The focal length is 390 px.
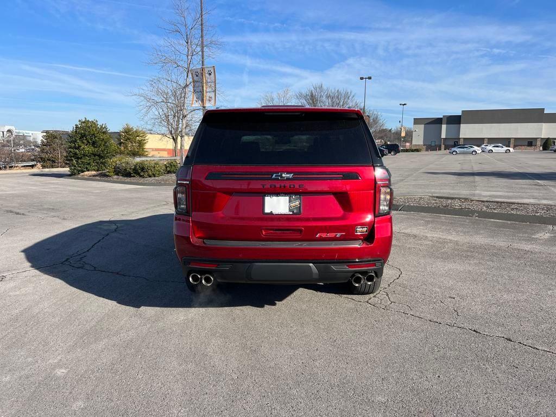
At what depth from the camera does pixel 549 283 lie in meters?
4.38

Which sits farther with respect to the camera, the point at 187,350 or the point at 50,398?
the point at 187,350

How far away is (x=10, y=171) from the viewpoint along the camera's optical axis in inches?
1105

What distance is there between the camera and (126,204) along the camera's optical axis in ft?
35.1

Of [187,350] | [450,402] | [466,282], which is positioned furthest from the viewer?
[466,282]

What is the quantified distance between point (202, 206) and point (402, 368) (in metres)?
1.98

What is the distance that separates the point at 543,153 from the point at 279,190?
2210 inches

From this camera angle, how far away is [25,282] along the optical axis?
4621mm

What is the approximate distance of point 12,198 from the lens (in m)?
12.3

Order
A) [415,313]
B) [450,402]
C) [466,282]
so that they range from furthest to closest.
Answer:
[466,282] → [415,313] → [450,402]

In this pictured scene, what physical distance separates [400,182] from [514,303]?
12553 millimetres

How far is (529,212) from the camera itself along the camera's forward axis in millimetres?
8305

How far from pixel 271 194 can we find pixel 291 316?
48.0 inches

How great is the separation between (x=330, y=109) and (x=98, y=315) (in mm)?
2894

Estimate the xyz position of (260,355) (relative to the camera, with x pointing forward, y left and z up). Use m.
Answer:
(2.95, 0.13, -1.12)

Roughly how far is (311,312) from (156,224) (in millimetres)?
5079

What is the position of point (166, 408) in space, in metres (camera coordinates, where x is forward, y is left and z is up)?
(2.39, 0.69, -1.23)

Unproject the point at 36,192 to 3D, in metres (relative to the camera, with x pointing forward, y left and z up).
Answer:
(13.90, 8.67, 0.58)

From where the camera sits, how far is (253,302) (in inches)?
156

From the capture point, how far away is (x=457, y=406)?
2.36m

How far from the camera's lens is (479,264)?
5.10 meters

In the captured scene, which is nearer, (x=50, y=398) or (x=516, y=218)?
(x=50, y=398)

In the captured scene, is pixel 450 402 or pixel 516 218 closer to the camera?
pixel 450 402
